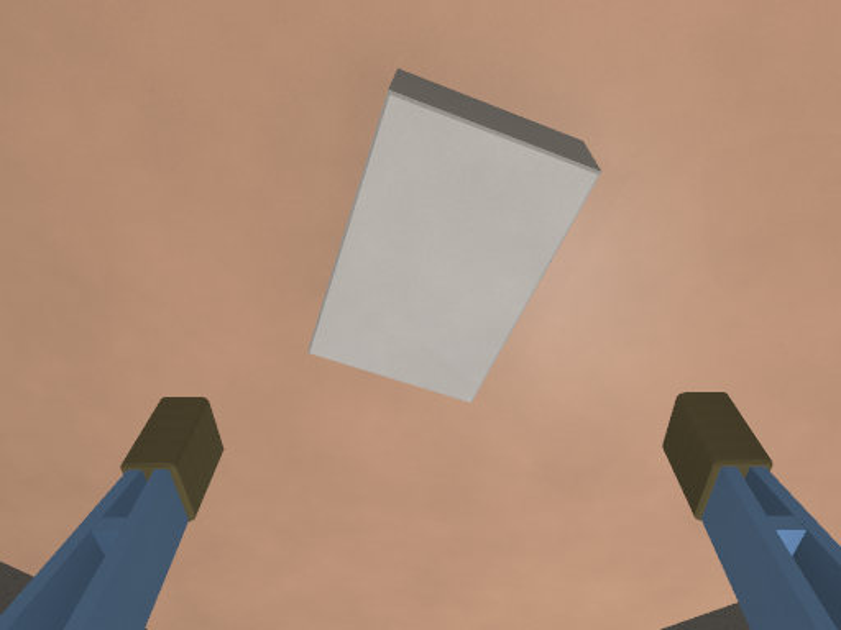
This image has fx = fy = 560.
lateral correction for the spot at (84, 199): left
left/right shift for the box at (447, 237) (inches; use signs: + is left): -0.1
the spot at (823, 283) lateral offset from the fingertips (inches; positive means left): -5.0
